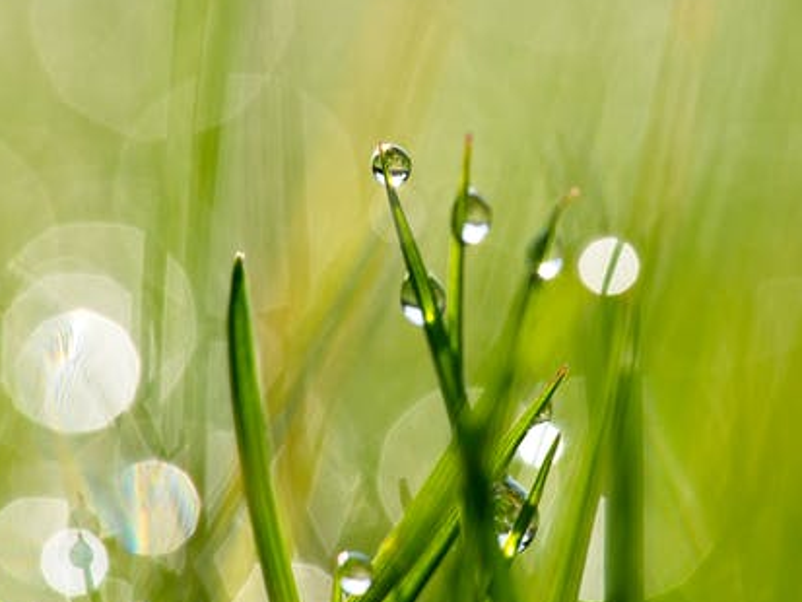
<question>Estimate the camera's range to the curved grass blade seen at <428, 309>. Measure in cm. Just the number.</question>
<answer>13.1</answer>
